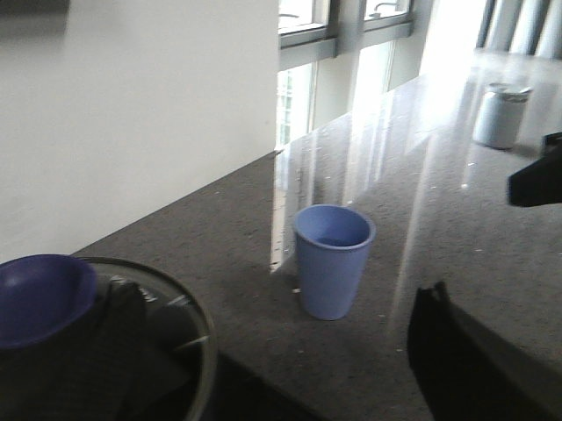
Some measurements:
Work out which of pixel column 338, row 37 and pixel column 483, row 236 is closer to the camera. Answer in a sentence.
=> Between pixel column 338, row 37 and pixel column 483, row 236, the lens is nearest to pixel column 483, row 236.
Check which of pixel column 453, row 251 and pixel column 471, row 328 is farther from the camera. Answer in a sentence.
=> In this photo, of pixel column 453, row 251 and pixel column 471, row 328, the more distant one is pixel column 453, row 251.
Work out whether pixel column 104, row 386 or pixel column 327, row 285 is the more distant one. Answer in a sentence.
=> Ranking pixel column 104, row 386 and pixel column 327, row 285 by depth, the farther comes out as pixel column 327, row 285.
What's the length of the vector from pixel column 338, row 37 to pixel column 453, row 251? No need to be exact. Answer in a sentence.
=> The segment joining pixel column 338, row 37 and pixel column 453, row 251 has a length of 120 cm.
